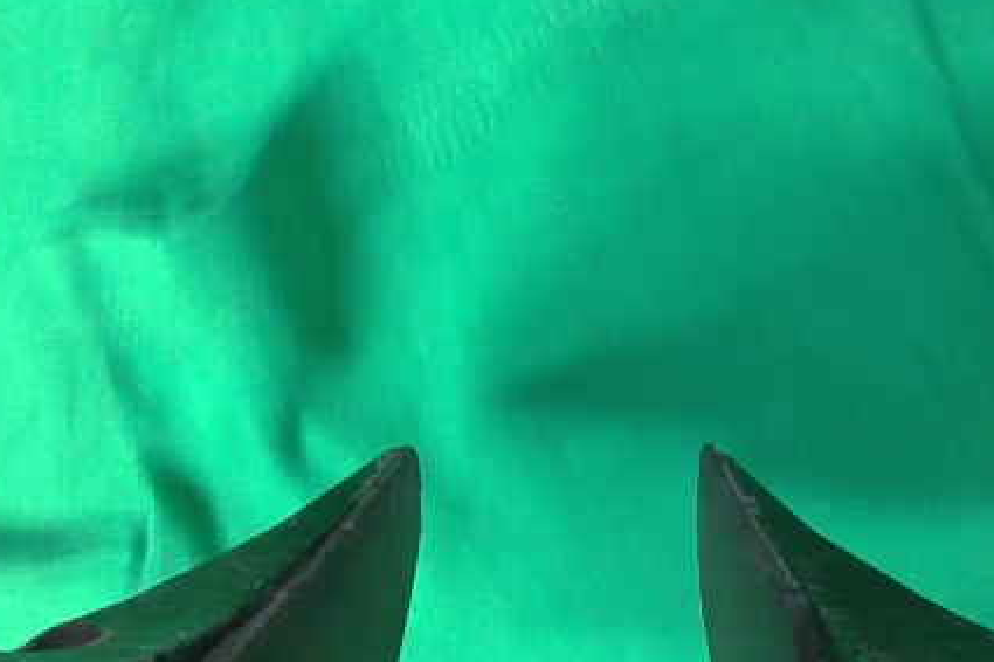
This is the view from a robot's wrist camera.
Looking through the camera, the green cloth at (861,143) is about 0.139 m away.
